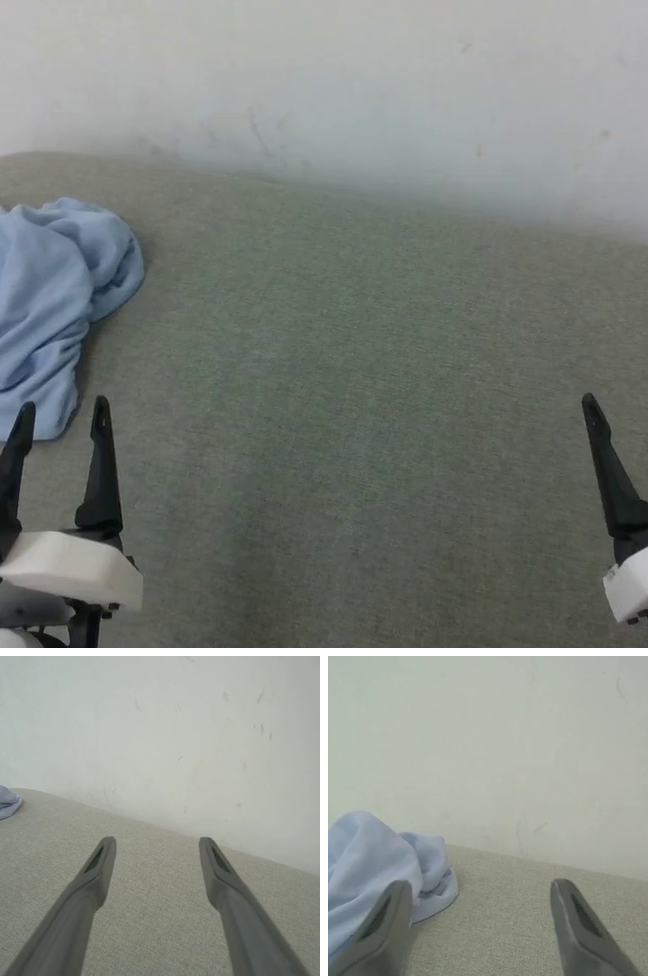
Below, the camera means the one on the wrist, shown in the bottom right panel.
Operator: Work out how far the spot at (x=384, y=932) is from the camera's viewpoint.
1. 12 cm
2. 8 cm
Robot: 2. 8 cm
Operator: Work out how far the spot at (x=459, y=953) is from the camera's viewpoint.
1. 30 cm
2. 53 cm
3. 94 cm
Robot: 1. 30 cm
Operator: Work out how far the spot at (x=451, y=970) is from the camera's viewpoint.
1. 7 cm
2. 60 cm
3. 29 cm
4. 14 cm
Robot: 3. 29 cm
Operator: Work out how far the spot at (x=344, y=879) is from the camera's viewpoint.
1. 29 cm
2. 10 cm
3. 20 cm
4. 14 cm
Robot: 1. 29 cm
